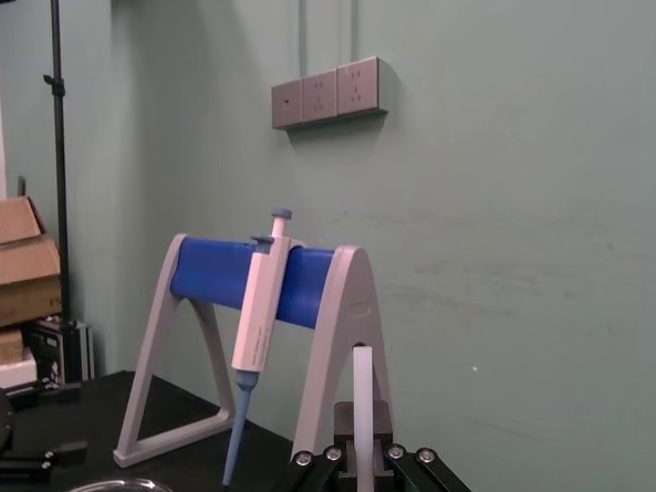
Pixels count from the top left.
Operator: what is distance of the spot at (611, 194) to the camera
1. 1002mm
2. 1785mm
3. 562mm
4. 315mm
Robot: 3
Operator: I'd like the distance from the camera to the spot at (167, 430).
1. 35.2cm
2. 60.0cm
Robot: 2
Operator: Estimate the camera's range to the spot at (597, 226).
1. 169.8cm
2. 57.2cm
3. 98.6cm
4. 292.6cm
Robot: 2
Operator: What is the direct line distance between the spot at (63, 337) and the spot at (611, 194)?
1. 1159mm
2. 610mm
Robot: 1
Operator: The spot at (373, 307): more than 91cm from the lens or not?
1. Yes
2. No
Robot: 2
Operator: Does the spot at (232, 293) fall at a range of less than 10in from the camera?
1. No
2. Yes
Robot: 1
